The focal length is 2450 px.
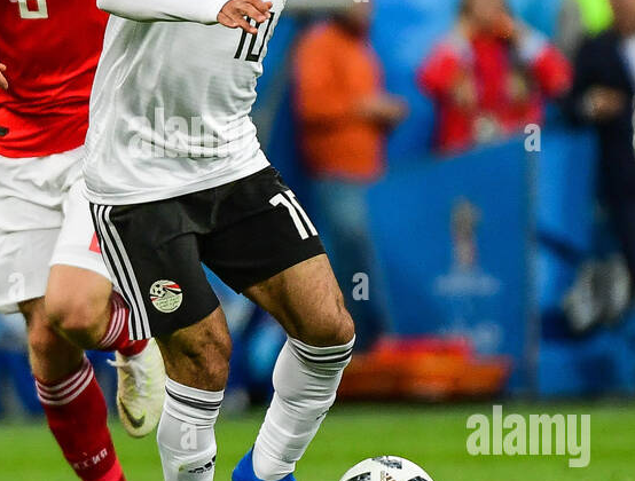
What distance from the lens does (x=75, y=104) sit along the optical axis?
843 cm

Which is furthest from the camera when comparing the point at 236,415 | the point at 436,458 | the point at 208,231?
the point at 236,415

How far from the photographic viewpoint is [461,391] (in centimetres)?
1612

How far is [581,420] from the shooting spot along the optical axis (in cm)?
1458

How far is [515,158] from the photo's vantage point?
53.9ft

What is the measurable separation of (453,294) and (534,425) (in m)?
2.32

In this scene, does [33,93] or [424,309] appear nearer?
[33,93]

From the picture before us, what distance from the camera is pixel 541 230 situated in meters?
16.6

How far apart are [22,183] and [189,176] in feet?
4.42

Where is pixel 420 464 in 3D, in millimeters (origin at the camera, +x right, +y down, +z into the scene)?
(507, 1109, 12223)

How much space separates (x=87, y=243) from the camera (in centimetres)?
783

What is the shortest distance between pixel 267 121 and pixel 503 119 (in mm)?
1618

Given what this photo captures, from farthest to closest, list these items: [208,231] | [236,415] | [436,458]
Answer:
[236,415]
[436,458]
[208,231]

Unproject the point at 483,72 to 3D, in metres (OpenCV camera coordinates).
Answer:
(1.13, -1.15, 16.80)

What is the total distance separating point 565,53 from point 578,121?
2.46ft

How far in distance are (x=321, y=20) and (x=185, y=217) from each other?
9555 mm

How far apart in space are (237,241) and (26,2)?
1.45 metres

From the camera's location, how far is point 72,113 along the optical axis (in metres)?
8.43

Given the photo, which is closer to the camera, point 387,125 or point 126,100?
point 126,100

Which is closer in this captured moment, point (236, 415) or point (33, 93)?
point (33, 93)

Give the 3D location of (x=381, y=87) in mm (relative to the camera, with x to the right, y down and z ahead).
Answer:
(438, -1054, 16934)

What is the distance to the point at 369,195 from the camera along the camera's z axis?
16710 mm

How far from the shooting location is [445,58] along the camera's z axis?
16796 millimetres
